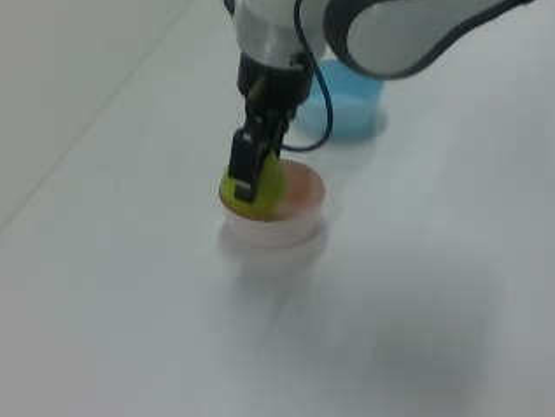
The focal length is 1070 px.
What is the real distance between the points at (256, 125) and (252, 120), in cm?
0.8
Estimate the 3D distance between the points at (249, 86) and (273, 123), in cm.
5.4
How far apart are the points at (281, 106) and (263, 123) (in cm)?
2.6
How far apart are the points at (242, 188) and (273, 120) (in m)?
0.081
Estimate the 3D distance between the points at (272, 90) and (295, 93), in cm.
2.4
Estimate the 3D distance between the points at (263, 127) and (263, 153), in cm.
3.7
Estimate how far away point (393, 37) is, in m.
0.850
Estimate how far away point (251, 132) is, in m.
1.038
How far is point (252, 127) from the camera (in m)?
1.044
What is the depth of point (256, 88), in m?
1.025
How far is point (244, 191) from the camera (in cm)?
109.7
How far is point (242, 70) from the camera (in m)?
1.031
